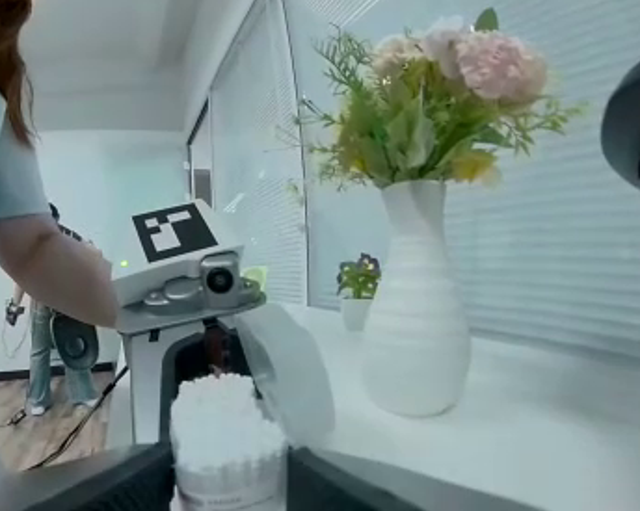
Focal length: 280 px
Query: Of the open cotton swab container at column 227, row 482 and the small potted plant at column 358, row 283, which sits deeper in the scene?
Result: The small potted plant
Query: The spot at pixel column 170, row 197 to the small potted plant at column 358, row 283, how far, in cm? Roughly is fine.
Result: 261 cm
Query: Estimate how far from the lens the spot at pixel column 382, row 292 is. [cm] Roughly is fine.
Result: 27 cm
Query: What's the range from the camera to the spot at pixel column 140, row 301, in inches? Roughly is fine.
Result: 6 in
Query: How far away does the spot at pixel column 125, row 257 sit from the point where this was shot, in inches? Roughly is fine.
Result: 6 in
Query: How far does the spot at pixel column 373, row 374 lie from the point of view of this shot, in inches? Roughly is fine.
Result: 10 in
